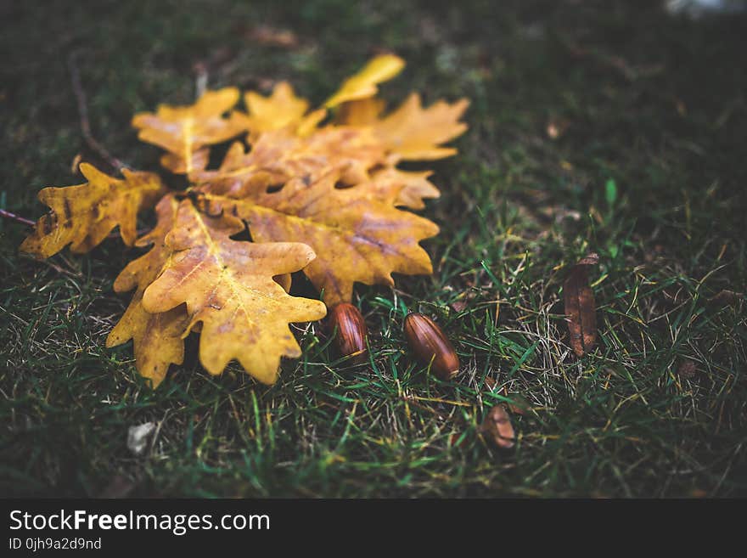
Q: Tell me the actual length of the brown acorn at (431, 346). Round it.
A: Around 3 cm
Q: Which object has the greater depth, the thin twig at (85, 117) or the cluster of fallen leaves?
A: The thin twig
